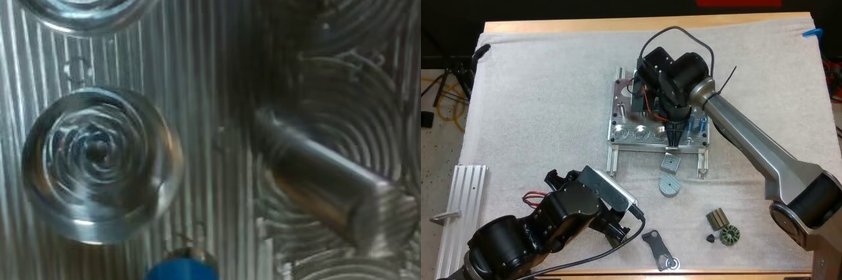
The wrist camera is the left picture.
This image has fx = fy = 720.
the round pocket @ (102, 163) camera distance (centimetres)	18.8
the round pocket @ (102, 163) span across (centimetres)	4.0
